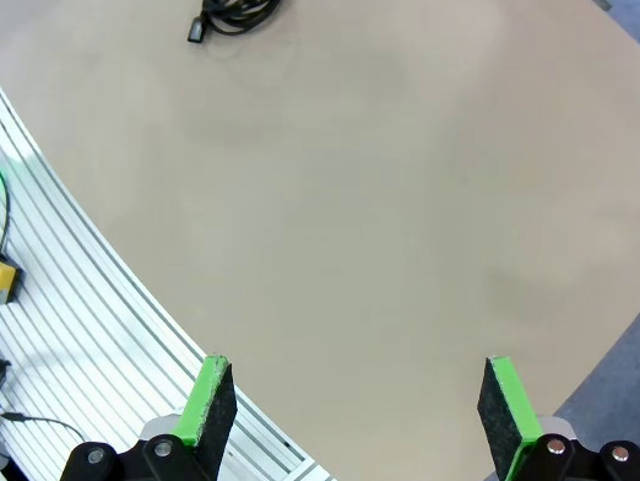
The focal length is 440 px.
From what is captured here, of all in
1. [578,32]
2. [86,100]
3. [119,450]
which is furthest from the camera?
[119,450]

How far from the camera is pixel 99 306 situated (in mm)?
632

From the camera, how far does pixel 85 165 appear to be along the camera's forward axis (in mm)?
483

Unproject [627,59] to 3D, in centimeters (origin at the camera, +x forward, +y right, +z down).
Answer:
(39.4, 34.7, -21.3)

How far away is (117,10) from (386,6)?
34.8cm

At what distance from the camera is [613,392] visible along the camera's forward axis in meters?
1.169

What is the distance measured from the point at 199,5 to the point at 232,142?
19.0 cm

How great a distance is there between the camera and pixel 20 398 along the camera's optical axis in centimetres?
65.9

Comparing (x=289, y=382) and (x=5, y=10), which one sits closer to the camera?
(x=289, y=382)

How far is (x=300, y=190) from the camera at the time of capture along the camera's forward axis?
0.441m

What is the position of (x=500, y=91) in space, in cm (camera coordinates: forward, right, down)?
(41.6, 18.4, -15.5)

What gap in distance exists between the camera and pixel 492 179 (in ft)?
1.358

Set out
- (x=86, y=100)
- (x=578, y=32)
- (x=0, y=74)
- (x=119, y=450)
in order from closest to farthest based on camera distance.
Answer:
(x=578, y=32)
(x=86, y=100)
(x=0, y=74)
(x=119, y=450)

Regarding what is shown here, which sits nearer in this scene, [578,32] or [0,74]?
[578,32]

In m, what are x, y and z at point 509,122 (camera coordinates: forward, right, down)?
(0.414, 0.190, -0.122)

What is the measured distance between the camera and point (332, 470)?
1.381 feet

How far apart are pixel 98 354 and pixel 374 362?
45.8cm

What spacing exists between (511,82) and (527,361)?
286mm

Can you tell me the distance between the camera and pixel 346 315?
428 mm

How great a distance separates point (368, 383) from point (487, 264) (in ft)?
0.540

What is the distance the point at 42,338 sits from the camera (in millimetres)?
652

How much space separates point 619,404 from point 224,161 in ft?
4.697

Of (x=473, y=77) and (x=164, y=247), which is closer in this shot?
(x=473, y=77)
